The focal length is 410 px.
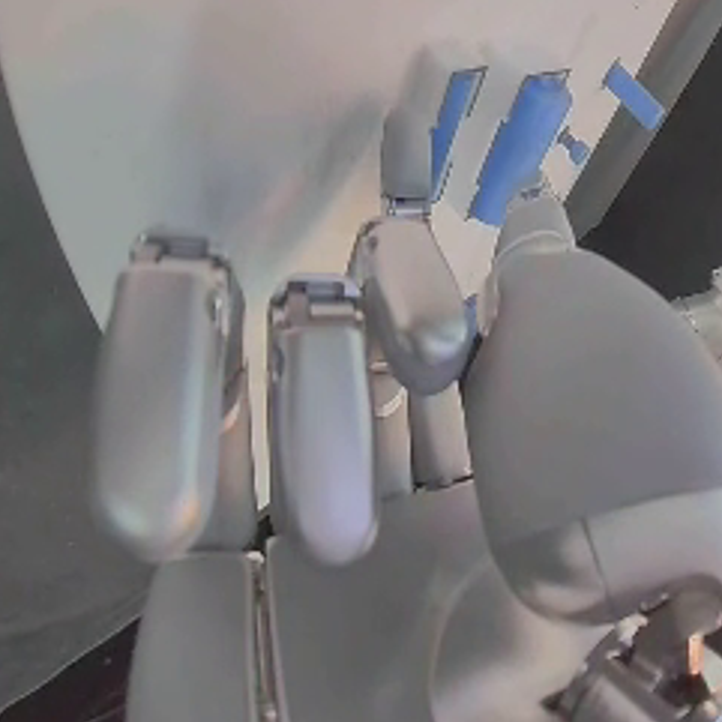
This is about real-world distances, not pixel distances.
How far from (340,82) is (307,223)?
4.4cm

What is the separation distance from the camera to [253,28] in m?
0.075

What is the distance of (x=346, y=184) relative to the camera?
13.2cm

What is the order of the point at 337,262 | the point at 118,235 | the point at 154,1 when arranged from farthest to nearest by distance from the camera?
1. the point at 337,262
2. the point at 118,235
3. the point at 154,1

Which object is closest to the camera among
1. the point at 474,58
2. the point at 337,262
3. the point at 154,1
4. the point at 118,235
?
the point at 154,1

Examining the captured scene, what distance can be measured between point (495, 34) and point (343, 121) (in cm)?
6.4

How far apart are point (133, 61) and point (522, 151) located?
131 millimetres

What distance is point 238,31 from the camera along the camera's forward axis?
0.073 meters

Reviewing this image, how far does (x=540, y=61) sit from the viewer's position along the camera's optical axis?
5.63 inches

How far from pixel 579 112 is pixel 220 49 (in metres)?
0.232

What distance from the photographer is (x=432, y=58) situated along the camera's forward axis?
11.0 centimetres

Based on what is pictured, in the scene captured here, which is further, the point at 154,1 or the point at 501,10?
the point at 501,10

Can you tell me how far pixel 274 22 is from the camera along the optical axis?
0.250ft

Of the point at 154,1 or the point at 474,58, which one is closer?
the point at 154,1

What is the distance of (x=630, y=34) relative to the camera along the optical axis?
0.176m

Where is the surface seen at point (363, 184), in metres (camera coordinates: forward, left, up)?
(0.138, 0.000, 0.050)

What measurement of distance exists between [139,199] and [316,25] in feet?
0.176

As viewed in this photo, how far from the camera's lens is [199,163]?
93mm

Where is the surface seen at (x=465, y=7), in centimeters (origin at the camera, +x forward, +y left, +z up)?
(10.1, -2.9, 8.7)

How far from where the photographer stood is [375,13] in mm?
88

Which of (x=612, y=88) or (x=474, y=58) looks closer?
(x=474, y=58)

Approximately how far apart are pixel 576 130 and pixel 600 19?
0.289 ft

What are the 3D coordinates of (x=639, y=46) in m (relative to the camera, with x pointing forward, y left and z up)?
(0.198, -0.192, 0.175)
